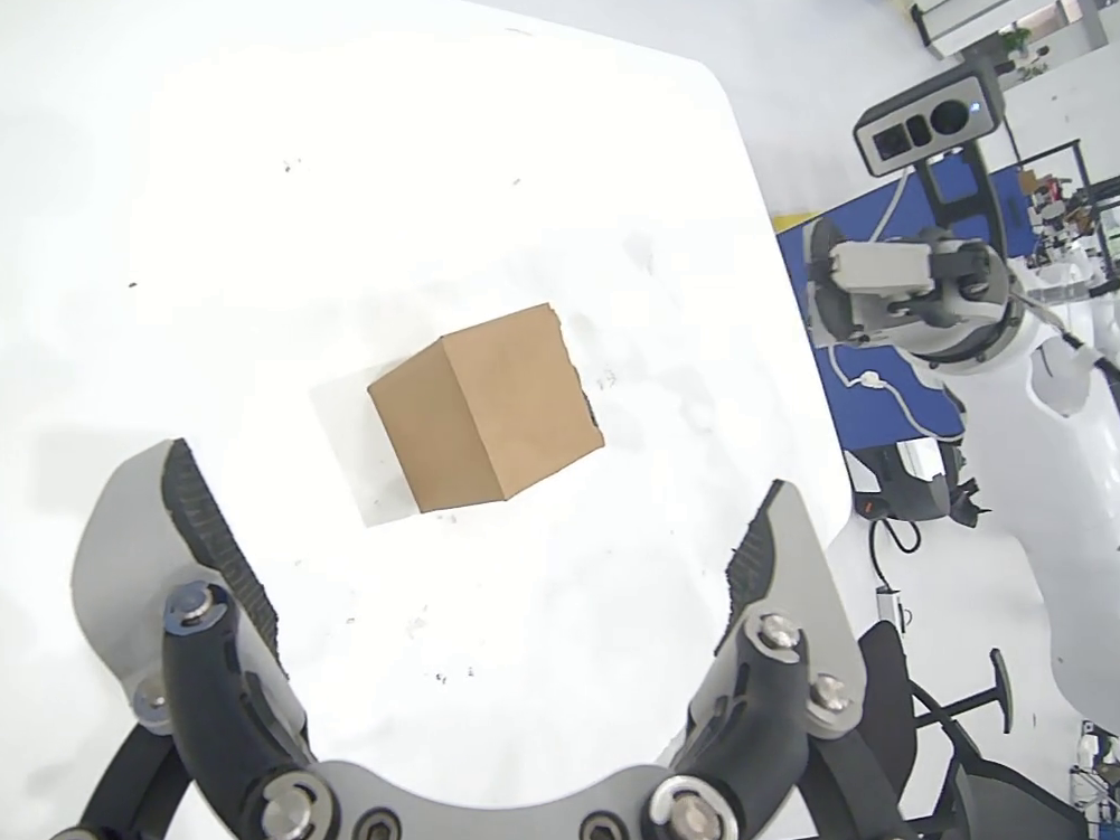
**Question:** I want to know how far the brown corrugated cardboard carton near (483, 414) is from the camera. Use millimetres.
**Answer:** Estimated at 249 mm.

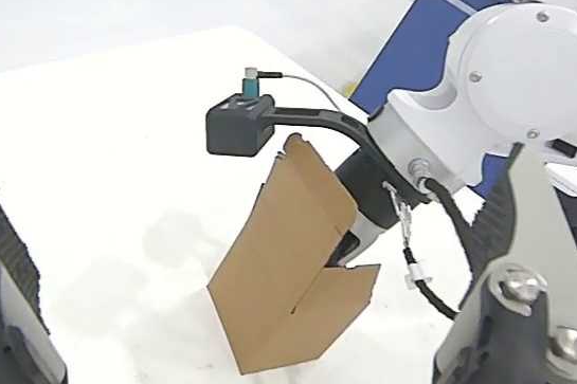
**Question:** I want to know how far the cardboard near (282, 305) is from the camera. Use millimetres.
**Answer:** Estimated at 344 mm.

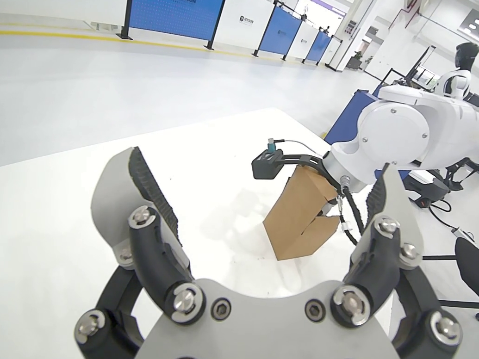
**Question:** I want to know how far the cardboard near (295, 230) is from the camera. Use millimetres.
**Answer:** Estimated at 348 mm.

